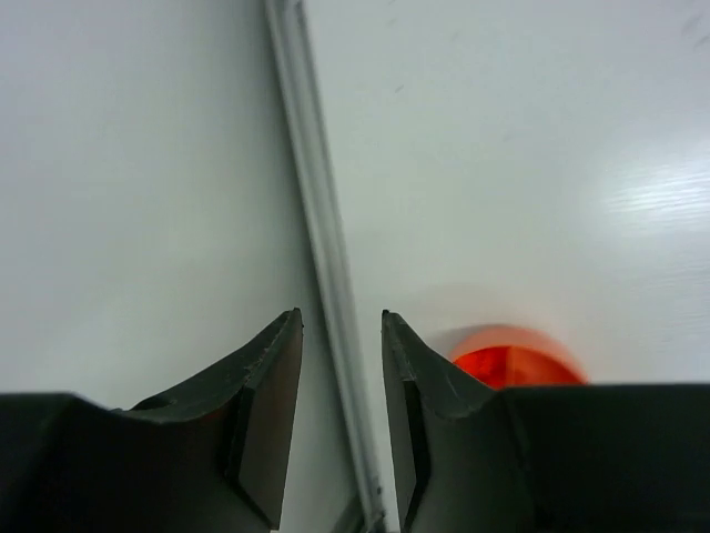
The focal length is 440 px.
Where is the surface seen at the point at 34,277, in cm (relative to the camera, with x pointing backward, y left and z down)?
(-28.5, 21.5, 0.6)

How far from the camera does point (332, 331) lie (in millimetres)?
529

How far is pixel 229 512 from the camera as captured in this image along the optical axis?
7.4 cm

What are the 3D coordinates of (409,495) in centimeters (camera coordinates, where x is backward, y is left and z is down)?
(-8.3, -1.0, 4.4)

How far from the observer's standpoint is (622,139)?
15.47 inches

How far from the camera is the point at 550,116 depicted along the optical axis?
411 millimetres

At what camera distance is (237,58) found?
0.556 metres

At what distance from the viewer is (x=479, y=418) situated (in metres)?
0.042

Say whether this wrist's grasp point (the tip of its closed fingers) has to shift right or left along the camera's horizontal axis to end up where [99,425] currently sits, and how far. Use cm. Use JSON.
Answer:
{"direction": "left", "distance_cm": 1.8}

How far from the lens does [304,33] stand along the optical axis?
487 mm

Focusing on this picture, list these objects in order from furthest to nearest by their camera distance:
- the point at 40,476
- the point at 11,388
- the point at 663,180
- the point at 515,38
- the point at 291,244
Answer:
the point at 291,244
the point at 515,38
the point at 663,180
the point at 11,388
the point at 40,476

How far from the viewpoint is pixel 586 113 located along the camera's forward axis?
0.401m

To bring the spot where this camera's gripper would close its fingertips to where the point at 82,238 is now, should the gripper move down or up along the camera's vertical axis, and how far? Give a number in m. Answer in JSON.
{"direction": "up", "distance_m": 0.040}

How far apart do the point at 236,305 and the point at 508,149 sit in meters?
0.327

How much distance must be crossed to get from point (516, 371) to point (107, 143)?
0.411 metres

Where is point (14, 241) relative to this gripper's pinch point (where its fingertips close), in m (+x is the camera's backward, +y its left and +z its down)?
(-0.128, 0.215, -0.035)

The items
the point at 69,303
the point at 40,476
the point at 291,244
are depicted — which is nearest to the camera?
the point at 40,476

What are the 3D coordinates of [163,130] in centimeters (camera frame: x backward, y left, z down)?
(-41.7, 18.9, -13.2)

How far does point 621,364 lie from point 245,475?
0.429m

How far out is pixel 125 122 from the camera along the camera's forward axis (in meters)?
0.377

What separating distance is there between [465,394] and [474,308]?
1.278ft

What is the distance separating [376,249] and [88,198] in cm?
27.5

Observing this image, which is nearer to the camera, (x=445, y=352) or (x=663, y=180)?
(x=663, y=180)

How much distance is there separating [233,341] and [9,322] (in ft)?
0.708

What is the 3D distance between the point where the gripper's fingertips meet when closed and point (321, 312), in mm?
433

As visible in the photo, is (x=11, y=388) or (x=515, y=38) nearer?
(x=11, y=388)

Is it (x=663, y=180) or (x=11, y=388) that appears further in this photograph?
(x=663, y=180)
